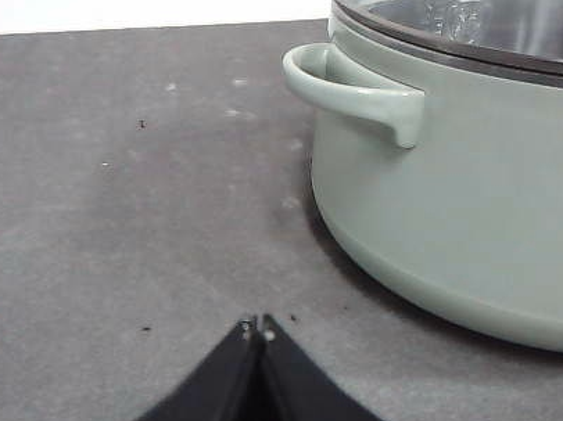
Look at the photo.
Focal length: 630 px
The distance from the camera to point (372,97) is 25 cm.
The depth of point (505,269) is 26 cm.
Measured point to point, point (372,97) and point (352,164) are 5 cm apart.
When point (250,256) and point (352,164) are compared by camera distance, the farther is point (250,256).
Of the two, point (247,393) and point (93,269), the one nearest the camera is point (247,393).
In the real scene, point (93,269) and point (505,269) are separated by 21 cm, point to point.
